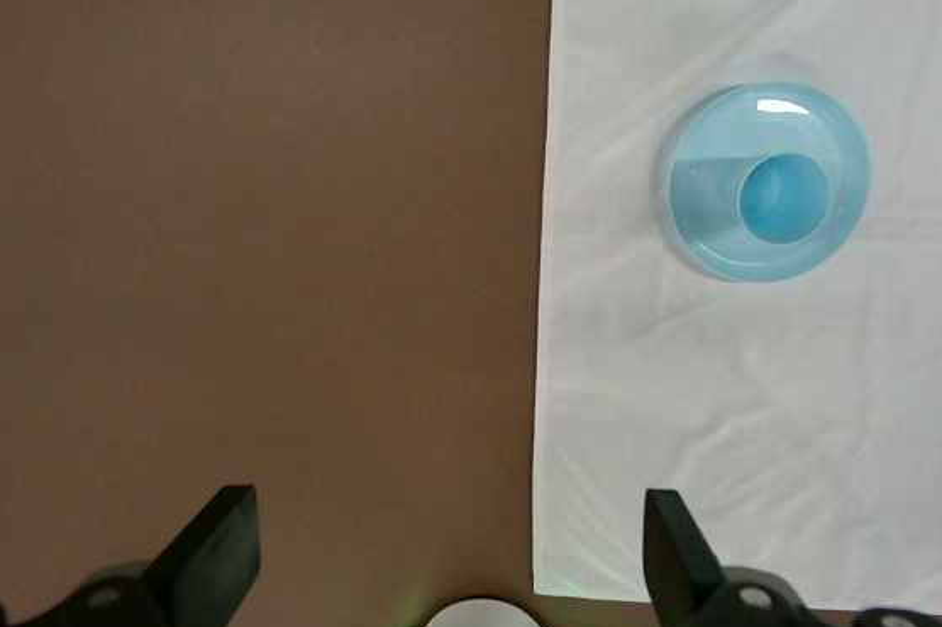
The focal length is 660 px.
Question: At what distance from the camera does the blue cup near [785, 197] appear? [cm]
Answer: Roughly 58.2cm

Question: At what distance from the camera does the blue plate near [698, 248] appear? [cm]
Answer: Roughly 62.0cm

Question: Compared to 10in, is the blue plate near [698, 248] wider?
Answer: No

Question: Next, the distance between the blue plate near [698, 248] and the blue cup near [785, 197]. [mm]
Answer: Roughly 87mm

